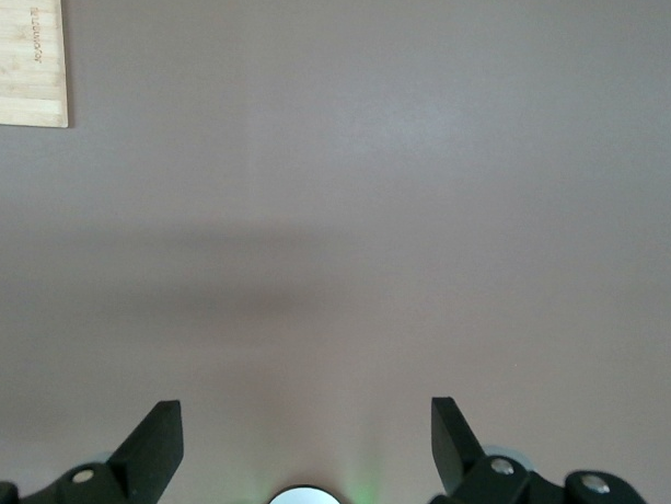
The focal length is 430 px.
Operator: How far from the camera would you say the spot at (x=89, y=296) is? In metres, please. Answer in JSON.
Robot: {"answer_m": 0.662}
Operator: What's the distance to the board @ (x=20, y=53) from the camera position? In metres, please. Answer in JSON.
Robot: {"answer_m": 0.582}
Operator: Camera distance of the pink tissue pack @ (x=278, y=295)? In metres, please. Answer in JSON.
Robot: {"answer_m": null}
